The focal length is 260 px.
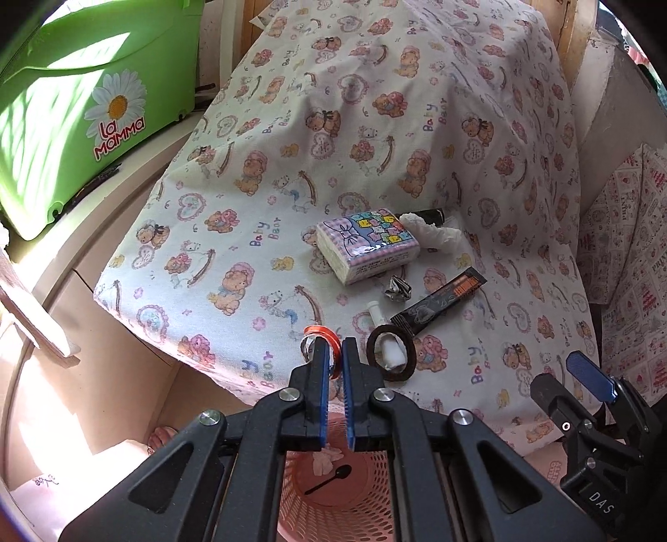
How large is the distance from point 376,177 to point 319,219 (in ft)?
0.235

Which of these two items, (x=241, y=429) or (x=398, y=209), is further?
(x=398, y=209)

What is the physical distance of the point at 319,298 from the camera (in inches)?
7.62

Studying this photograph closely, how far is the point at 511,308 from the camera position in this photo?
0.216m

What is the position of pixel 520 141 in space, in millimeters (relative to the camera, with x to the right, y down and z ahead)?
(211, -154, 199)

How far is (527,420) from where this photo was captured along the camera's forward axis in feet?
0.495

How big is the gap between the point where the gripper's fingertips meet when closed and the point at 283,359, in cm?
4.7

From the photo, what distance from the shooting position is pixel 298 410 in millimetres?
74

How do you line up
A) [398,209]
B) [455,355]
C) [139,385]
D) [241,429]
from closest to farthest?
[241,429] → [455,355] → [398,209] → [139,385]

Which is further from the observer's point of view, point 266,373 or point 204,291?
point 204,291

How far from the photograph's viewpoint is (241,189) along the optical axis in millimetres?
244

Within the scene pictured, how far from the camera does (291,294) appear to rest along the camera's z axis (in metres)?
0.192

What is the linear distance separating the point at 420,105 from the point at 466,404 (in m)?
0.269

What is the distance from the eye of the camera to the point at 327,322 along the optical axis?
18.2cm

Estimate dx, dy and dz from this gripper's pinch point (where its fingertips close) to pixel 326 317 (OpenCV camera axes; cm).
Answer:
(-0.4, -0.6, 5.4)

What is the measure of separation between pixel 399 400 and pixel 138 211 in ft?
1.258

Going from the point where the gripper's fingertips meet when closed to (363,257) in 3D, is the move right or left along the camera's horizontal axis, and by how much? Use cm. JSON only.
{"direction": "right", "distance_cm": 2.3}

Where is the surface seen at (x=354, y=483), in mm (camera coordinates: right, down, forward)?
(48, 441, 419)

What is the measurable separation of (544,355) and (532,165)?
0.222 metres

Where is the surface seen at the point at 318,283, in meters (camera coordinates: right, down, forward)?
(-0.011, 0.004, 0.201)

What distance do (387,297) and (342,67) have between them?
242mm

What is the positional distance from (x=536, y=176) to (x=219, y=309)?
0.382m

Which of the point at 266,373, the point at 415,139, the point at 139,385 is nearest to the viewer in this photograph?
the point at 266,373

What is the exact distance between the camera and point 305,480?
41.5 cm

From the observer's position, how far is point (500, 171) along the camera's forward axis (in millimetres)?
223

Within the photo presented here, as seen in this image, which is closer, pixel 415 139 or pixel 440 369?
pixel 440 369

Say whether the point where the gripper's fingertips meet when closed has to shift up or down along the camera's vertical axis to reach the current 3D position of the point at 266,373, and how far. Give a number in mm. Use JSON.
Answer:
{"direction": "down", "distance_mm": 27}
